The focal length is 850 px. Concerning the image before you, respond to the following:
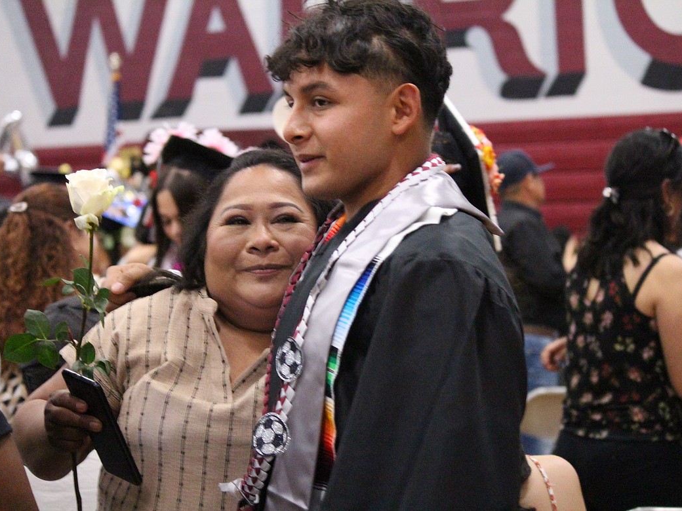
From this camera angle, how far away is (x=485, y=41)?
259 inches

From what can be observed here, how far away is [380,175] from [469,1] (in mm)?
5690

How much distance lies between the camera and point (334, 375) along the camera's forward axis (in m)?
1.21

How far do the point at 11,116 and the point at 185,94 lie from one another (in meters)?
1.52

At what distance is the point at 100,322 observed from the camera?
5.82 ft

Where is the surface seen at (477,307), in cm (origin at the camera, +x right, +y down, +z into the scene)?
(18, 7, 111)

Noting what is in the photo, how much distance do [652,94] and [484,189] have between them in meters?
4.59

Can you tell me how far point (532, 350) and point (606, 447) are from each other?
153 cm

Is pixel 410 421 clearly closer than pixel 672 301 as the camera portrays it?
Yes

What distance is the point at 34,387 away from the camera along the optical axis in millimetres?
2089

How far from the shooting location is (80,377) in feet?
4.72

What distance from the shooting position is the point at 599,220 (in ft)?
9.05

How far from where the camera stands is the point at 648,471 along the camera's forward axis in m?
2.52

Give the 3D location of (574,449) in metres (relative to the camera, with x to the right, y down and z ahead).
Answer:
(0.74, 0.61, 2.69)

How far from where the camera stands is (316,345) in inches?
48.1

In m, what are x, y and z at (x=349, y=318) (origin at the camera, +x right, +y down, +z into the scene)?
(0.01, 0.09, 1.20)

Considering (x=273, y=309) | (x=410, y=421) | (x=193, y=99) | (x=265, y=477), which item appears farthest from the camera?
(x=193, y=99)

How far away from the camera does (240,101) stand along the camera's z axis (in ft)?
23.7

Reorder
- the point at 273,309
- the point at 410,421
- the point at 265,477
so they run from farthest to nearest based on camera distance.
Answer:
the point at 273,309, the point at 265,477, the point at 410,421

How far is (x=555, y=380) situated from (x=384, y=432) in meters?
3.40

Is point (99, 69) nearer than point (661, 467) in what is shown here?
No

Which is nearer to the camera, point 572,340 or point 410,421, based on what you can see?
point 410,421

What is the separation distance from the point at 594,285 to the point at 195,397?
155 cm
